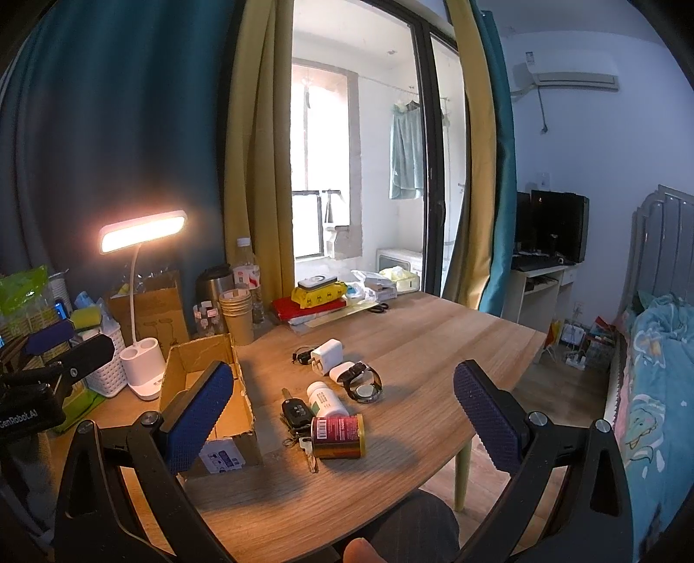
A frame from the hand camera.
What's the length of the vector from point column 159, row 109 to the wristwatch near column 364, row 382? Use cm. Round it. Leave out the unit.
73
The wristwatch near column 364, row 382 or the empty open cardboard box near column 236, row 409, farther from camera?
wristwatch
Of the white charger near column 325, row 351 and the lit desk lamp near column 143, row 229, which one is farther from the camera?
white charger
Would you say the white pill bottle near column 327, row 397 sits under 65 centimeters away from the camera? (yes/no)
yes
Checking: how far is the black car key near column 294, row 411 from my camera right now? Use cm. Round it. Leave out the unit.
35
